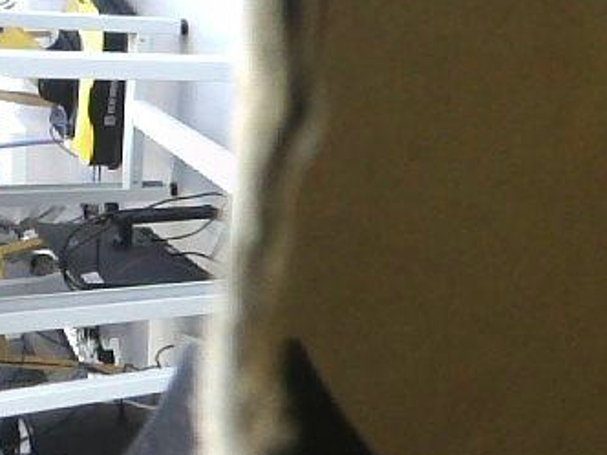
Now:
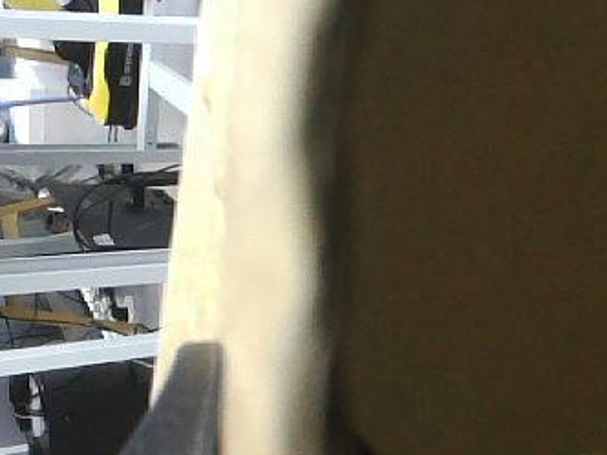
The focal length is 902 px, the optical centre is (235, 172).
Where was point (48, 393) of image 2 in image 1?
[37, 436]
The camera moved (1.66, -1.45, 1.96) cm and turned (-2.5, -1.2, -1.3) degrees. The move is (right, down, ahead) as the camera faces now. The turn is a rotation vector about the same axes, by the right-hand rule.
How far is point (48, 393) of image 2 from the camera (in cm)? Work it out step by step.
Match in image 1: (37, 436)
Lens distortion: small
Without the rotation = (37, 436) rotated by (2.5, 1.2, 1.3) degrees = (53, 388)
Disparity in x = 53 - 48 = 5 px, too small to triangulate
Depth by eye: about 356.6 cm
